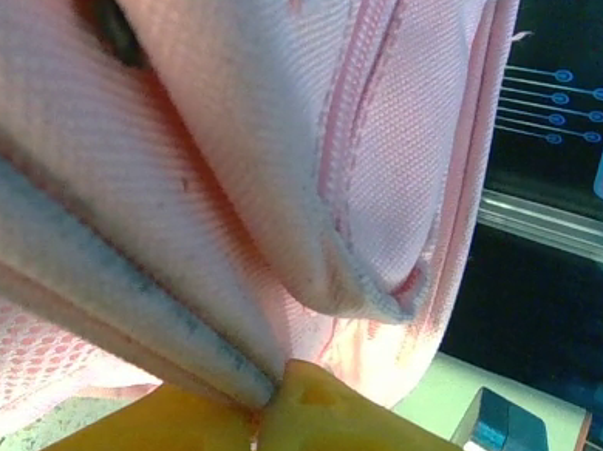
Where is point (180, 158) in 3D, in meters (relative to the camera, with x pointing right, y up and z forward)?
(-0.015, 0.008, 0.072)

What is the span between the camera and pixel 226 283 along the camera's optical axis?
7.4 centimetres

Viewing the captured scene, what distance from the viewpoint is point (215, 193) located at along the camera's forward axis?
78 mm

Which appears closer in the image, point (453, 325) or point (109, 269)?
point (109, 269)

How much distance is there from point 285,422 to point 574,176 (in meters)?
0.79

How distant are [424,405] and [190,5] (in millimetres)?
547

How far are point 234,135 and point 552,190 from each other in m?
0.83

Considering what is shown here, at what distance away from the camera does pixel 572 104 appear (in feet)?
2.21

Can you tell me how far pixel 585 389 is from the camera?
77.9 centimetres

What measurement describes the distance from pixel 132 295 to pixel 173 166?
1.7 centimetres

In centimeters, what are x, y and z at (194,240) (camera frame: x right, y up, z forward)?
(-1.3, -0.2, 7.1)

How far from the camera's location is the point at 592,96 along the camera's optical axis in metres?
0.65

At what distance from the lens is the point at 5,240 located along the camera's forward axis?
52 millimetres

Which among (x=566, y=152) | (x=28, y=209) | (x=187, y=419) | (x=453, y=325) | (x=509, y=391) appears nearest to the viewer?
(x=28, y=209)

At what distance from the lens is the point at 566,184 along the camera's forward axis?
80.2 cm

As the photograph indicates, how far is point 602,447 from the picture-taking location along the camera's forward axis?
555 millimetres

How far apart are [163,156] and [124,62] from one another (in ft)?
0.04

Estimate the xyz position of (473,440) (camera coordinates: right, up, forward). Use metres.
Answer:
(0.052, -0.065, 0.193)

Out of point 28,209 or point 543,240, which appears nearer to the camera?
point 28,209

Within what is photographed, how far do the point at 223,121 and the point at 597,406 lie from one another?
818mm

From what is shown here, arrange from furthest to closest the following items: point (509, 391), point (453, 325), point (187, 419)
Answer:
point (453, 325), point (509, 391), point (187, 419)

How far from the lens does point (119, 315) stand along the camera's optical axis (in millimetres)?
62
